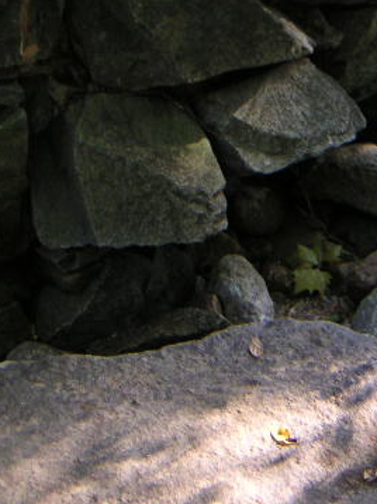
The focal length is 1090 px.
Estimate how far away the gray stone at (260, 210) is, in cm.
242.0
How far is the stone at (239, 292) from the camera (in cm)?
220.0
